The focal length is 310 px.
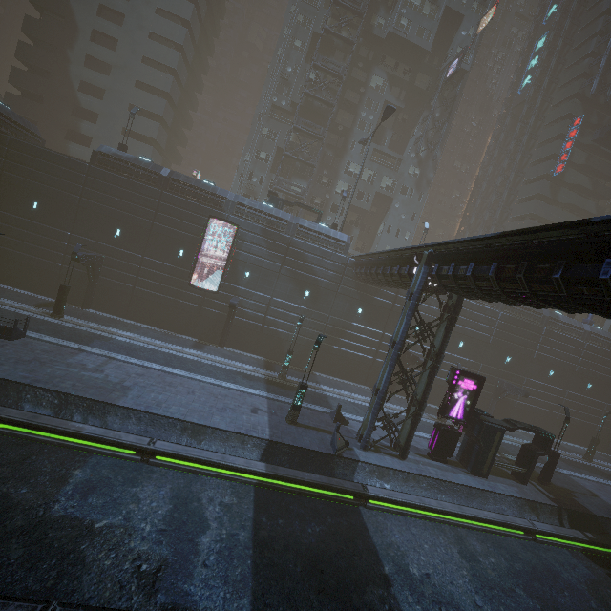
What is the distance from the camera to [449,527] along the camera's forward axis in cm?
1509

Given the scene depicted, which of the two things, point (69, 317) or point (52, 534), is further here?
point (69, 317)

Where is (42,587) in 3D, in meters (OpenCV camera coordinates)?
(-6.50, 6.97, 7.55)

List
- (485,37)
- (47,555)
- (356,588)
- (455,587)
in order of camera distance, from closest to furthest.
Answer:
(47,555)
(356,588)
(455,587)
(485,37)

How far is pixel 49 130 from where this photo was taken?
3716cm

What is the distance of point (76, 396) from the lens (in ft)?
45.7

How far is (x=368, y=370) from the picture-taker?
1264 inches

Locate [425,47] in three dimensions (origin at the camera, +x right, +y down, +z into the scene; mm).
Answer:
(15602, -33628, 39781)

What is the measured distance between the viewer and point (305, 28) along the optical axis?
40.1m

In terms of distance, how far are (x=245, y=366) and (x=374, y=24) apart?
4658cm

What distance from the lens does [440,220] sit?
237 ft

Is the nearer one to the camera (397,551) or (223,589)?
(223,589)

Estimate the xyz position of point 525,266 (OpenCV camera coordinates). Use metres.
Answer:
(7.59, -1.33, 10.53)

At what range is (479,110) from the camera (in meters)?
70.6

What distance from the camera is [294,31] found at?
40000mm

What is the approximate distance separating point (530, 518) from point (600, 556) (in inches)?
143

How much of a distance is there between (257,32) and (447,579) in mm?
91191

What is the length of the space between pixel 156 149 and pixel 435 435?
48.3 meters

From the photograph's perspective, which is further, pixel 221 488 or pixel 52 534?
pixel 221 488

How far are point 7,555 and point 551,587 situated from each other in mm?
20072

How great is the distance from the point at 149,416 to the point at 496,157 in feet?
226

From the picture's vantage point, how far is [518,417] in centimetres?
3528

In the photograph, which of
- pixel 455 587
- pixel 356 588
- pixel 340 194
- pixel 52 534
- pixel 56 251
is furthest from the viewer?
pixel 340 194
